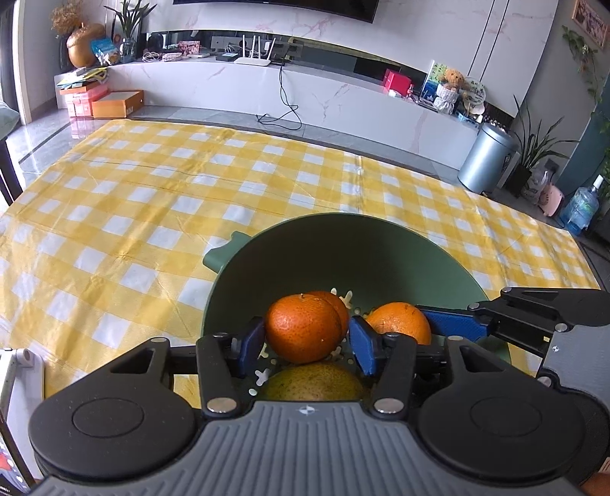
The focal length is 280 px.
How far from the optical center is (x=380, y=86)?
1461 millimetres

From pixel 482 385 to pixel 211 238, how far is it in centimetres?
26.5

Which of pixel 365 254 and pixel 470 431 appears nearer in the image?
pixel 470 431

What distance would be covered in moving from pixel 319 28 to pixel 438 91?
0.82 metres

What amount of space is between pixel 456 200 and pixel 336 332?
416mm

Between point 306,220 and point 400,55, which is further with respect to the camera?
point 400,55

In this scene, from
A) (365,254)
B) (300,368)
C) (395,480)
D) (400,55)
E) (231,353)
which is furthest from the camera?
(400,55)

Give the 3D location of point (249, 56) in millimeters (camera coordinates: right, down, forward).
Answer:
(-340, -1194, 1389)

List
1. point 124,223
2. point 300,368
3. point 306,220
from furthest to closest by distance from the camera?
point 124,223, point 306,220, point 300,368

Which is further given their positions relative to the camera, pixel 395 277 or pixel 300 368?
pixel 395 277

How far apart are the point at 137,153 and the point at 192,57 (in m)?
1.50

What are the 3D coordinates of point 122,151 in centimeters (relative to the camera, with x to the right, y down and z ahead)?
(-28.9, -16.3, 36.0)

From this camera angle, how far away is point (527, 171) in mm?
1526

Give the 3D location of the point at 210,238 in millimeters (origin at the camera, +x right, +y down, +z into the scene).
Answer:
(-97, -17, 277)

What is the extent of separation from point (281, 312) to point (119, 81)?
2.05 m

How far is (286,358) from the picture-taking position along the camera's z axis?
13.7cm

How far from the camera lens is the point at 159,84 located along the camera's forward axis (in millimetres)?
1349

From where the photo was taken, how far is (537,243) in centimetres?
41.9

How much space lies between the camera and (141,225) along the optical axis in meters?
0.27

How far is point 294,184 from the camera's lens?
1.214 ft

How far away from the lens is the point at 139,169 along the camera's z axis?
33.4 cm

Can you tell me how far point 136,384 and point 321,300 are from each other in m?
0.10

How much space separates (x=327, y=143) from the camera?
4.652 feet
